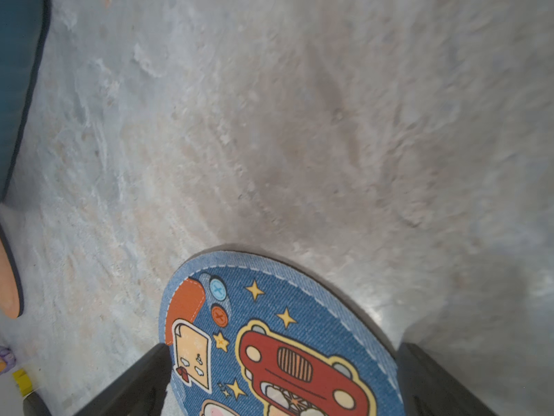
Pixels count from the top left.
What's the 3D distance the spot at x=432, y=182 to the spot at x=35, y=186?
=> 317mm
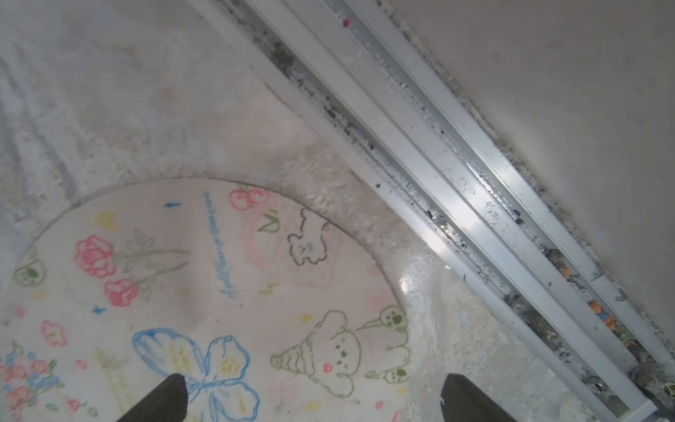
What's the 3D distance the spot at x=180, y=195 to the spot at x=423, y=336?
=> 121mm
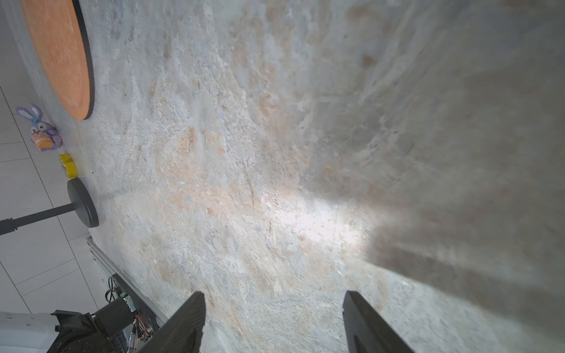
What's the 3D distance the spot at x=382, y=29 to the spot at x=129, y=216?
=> 392mm
